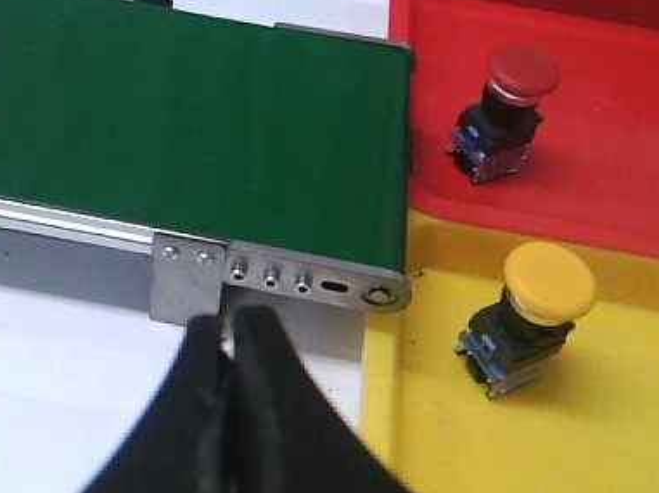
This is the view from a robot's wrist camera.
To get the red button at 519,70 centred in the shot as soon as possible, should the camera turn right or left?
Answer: right
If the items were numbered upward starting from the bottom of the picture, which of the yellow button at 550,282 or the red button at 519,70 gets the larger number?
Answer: the red button
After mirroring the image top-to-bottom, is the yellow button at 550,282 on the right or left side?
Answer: right
